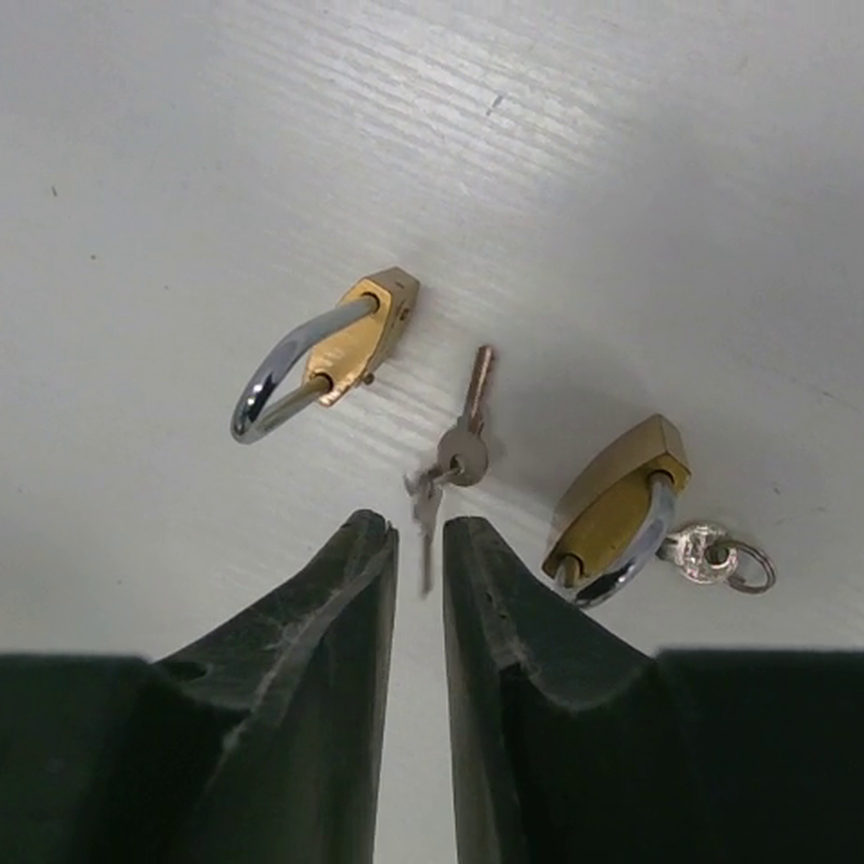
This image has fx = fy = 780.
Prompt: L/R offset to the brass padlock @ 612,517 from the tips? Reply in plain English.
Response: Centering the tool tip on the brass padlock @ 612,517 calls for a sideways translation of 39 mm to the right.

